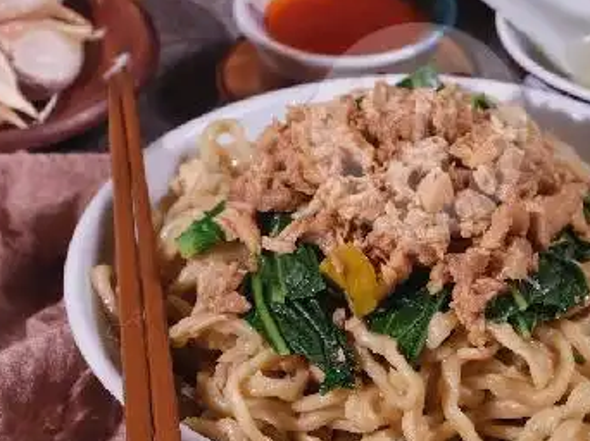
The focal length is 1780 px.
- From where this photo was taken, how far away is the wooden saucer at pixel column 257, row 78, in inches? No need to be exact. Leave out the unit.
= 25
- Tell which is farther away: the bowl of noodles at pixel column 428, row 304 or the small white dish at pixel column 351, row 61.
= small white dish
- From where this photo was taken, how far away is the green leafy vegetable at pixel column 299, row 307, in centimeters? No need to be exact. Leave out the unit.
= 46
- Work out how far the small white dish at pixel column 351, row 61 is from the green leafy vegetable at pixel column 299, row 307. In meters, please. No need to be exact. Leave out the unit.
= 0.17
